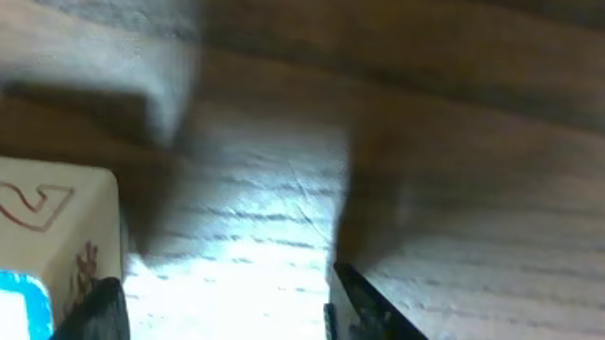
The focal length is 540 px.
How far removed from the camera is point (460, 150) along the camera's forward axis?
0.092 meters

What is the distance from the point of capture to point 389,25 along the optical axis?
82mm

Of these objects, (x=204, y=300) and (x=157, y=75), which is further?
(x=204, y=300)

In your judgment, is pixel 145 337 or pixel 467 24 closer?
pixel 467 24

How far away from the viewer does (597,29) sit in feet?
0.272

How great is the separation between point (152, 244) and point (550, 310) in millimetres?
72

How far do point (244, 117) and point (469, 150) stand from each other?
3.6 centimetres

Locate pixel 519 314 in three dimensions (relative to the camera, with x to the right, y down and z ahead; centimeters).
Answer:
(3.8, 2.5, 10.6)

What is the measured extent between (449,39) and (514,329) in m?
0.056

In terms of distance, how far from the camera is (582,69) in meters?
0.086

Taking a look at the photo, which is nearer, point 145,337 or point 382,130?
point 382,130

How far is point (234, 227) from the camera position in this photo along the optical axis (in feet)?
0.325

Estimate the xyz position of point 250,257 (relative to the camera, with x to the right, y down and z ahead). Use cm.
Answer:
(-1.0, 1.6, 10.2)

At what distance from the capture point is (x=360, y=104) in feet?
0.289

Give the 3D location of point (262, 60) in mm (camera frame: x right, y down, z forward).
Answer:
(-6, -17, 85)

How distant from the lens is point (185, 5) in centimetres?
8.1

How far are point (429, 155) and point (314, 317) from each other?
0.127 feet

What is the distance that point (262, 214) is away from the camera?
98 millimetres

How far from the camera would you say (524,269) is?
10.2 cm

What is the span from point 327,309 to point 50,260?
4.9cm
